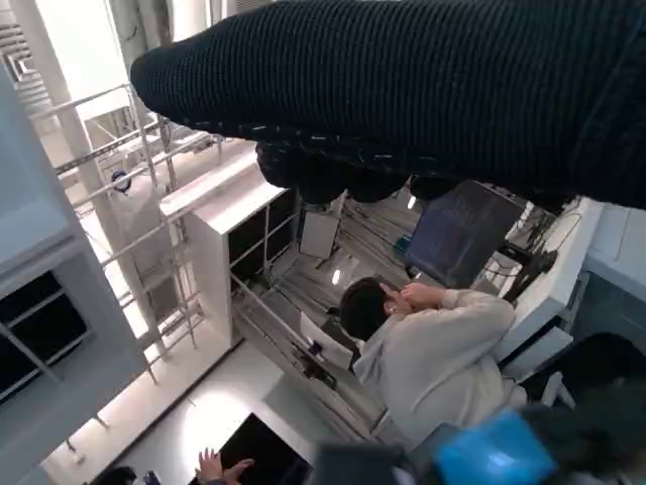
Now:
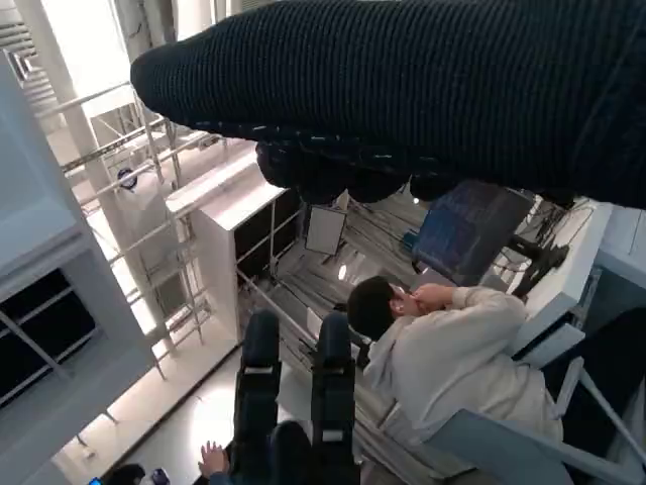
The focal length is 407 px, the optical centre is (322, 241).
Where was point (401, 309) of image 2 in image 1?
[393, 310]
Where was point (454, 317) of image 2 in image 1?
[444, 316]
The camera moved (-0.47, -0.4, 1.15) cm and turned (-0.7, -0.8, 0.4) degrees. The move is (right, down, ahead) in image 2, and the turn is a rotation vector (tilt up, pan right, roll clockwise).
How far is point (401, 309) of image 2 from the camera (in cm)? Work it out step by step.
In image 1: (393, 310)
Lens distortion: small
Corrected for the turn = (393, 310) rotated by (0.7, 0.8, -0.4) degrees = (399, 305)
Disparity in y = 305 - 309 = -4 px, too small to triangulate
Depth: about 122.3 cm
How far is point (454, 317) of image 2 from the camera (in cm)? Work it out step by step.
In image 1: (444, 316)
Lens distortion: small
Corrected for the turn = (444, 316) rotated by (0.7, 0.8, -0.4) degrees = (450, 310)
Disparity in y = 310 - 317 = -7 px, too small to triangulate
Depth: about 105.9 cm
